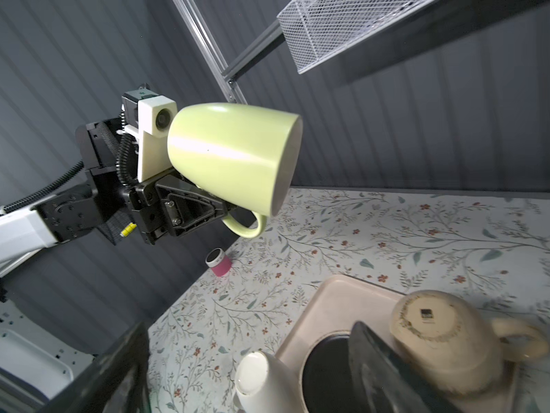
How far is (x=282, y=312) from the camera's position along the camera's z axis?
0.49 meters

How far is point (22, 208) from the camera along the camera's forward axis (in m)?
0.26

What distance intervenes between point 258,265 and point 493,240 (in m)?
0.48

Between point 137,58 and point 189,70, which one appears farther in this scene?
point 189,70

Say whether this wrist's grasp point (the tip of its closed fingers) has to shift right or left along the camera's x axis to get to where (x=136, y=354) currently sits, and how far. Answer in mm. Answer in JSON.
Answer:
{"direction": "left", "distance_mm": 41}

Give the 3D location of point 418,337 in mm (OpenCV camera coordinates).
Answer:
(152, 130, 267)

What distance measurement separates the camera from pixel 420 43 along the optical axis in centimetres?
42.5

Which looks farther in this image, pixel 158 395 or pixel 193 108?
pixel 158 395

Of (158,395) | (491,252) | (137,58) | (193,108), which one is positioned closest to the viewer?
(193,108)

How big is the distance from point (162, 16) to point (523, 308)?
3.355 feet

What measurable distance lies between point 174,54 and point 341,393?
2.939 ft

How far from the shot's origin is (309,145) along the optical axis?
0.77 meters

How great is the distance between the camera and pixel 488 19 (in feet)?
1.19

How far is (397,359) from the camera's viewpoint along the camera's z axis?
78mm

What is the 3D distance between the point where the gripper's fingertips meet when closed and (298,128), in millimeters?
126

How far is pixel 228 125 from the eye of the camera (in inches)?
6.43

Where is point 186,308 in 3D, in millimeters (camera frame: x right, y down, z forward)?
(-263, 279, 660)

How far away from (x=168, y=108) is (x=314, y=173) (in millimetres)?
676

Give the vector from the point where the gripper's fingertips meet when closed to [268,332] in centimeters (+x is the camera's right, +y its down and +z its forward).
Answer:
(-0.7, 18.8, 37.5)

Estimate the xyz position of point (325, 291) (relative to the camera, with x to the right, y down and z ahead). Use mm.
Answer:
(99, 158, 481)

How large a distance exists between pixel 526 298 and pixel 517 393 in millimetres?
116

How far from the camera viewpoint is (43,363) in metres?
0.35

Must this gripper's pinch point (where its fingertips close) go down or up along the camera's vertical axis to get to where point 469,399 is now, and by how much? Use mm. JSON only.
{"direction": "down", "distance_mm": 135}

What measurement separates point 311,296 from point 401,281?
166mm

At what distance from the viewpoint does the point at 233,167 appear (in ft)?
0.53

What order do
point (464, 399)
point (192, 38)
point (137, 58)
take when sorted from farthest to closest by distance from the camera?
point (192, 38)
point (137, 58)
point (464, 399)
